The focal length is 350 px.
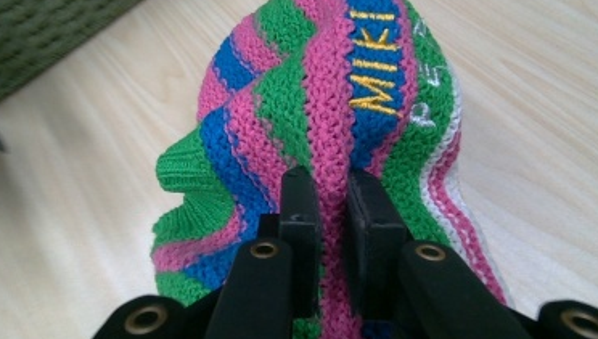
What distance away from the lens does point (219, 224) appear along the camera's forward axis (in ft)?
0.469

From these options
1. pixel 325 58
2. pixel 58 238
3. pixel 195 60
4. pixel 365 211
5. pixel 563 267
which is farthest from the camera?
pixel 195 60

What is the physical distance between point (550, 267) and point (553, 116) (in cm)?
8.8

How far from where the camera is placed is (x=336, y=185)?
0.100 metres

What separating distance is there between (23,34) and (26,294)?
0.194m

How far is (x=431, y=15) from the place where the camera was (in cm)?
24.6

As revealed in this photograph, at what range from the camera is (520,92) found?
0.710 ft

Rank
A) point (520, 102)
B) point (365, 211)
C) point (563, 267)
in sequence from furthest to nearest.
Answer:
point (520, 102), point (563, 267), point (365, 211)

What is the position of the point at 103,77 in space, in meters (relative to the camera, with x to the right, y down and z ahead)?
(-0.159, -0.075, 0.279)

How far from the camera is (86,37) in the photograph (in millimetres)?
293

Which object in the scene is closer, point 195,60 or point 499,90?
point 499,90

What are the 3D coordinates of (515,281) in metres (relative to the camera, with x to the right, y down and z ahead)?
(0.112, 0.059, 0.183)

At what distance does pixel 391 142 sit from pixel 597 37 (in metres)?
0.205

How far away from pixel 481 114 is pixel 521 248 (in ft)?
0.266

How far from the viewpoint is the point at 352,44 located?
0.107 meters

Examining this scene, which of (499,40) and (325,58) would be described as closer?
(325,58)

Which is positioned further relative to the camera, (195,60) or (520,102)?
(195,60)

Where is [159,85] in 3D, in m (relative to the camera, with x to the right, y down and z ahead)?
(-0.107, -0.065, 0.266)

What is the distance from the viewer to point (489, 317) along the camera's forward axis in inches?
2.13

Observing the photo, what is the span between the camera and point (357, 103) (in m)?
0.100

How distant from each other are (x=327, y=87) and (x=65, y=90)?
0.274 meters

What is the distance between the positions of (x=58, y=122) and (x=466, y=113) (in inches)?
11.82

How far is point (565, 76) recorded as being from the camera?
0.705 feet
